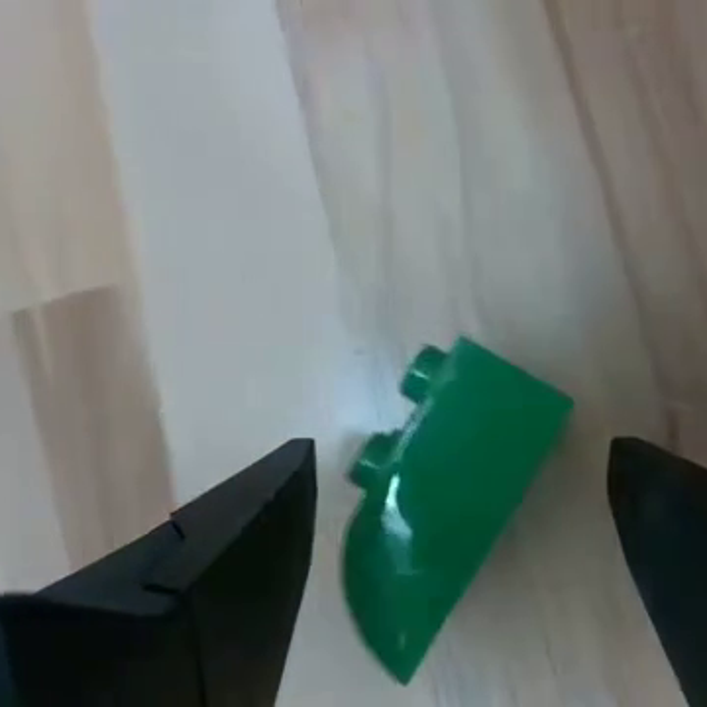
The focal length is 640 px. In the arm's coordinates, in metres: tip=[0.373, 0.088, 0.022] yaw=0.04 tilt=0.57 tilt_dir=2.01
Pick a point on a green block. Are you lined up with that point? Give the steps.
Green block: pixel (444, 505)
Going straight down, the gripper lands at: (461, 469)
Gap right in the picture ≈ -0.001 m
Gap up in the picture ≈ -0.006 m
Picture right, in the arm's axes = (cos(yaw), sin(yaw)) = (cos(0.04), sin(0.04)) = (0.999, 0.040)
Picture up, in the arm's axes = (-sin(yaw), cos(yaw)) = (-0.040, 0.999)
Move = gap right × picture right + gap up × picture up = -0.001 × (0.999, 0.040) + (-0.006) × (-0.040, 0.999) = (-0.001, -0.006) m
Goal = tip + move = (0.373, 0.088) + (-0.001, -0.006) = (0.372, 0.082) m
Length of the move = √((-0.001)² + (-0.006)²) = 0.006 m
Lined up (within 0.02 m)? 0.006 < 0.02, so yes
